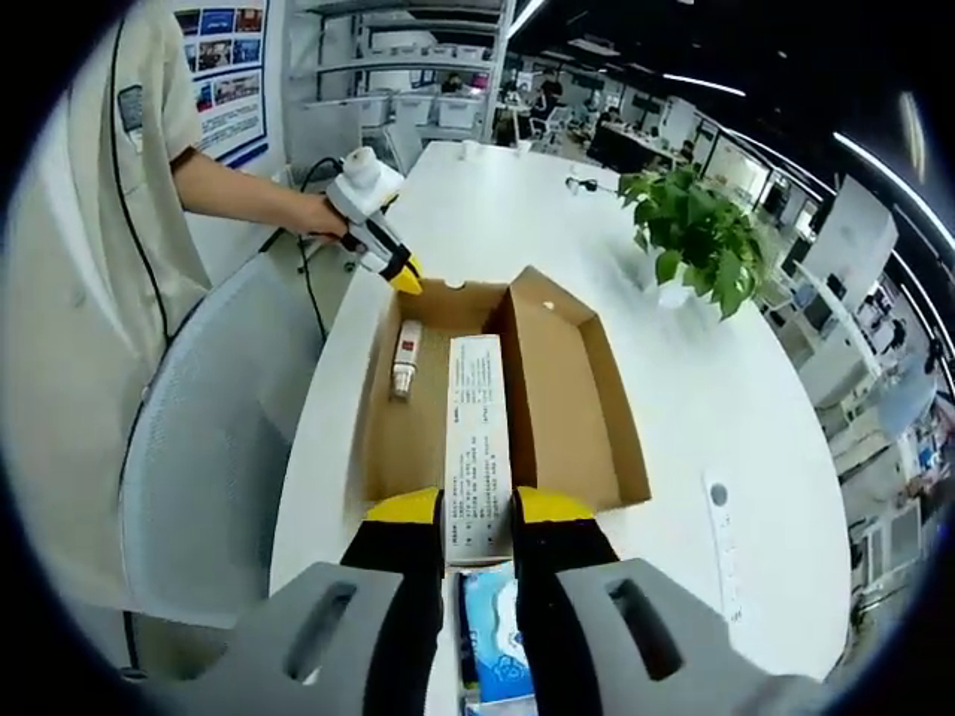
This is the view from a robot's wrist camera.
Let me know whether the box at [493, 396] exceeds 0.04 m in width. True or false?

false

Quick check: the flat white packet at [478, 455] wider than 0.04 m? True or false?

false

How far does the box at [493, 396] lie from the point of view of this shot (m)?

~0.14 m

